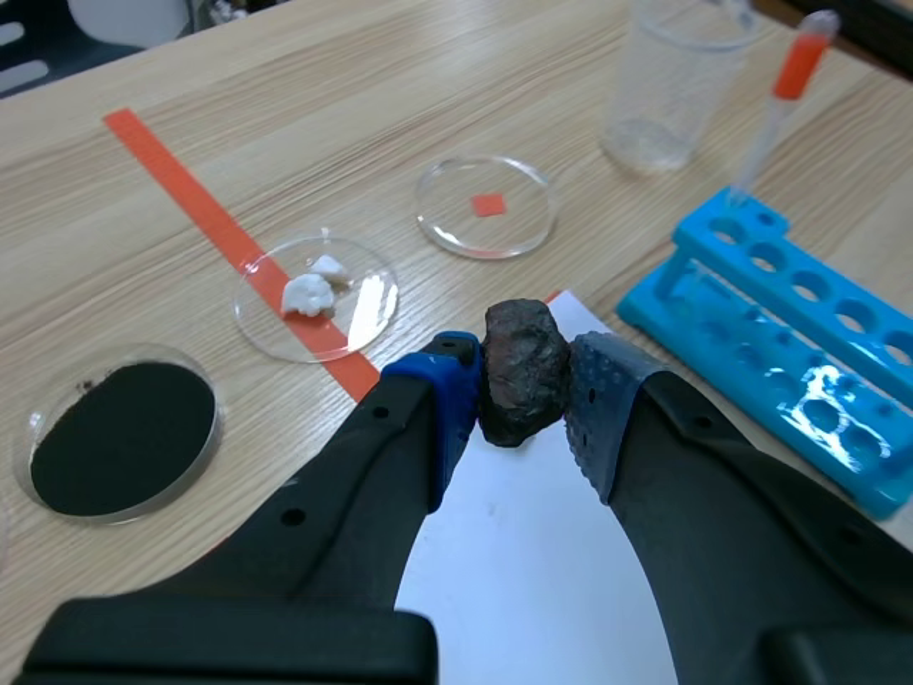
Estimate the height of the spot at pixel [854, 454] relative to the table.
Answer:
15 millimeters
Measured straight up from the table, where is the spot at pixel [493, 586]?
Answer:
0 millimeters
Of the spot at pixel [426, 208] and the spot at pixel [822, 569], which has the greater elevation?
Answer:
the spot at pixel [822, 569]
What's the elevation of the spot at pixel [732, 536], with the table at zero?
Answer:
169 millimeters
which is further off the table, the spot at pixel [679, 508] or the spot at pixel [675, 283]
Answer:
the spot at pixel [679, 508]
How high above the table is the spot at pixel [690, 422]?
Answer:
165 millimeters
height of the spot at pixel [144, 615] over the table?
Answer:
191 millimeters
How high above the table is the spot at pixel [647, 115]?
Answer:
40 millimeters
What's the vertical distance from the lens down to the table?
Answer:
253 millimeters
